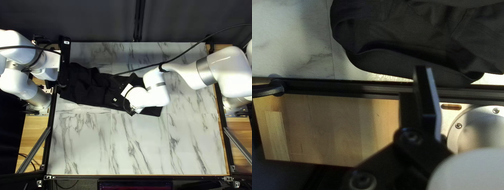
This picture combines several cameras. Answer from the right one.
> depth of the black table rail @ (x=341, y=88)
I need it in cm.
45.0 centimeters
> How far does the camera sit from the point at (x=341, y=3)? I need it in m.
0.341 meters
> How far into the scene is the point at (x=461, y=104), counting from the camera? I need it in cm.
43.2 centimeters
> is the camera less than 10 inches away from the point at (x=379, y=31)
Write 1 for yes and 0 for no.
0
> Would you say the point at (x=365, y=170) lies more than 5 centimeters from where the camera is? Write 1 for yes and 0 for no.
1
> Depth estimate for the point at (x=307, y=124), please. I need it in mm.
513 millimeters
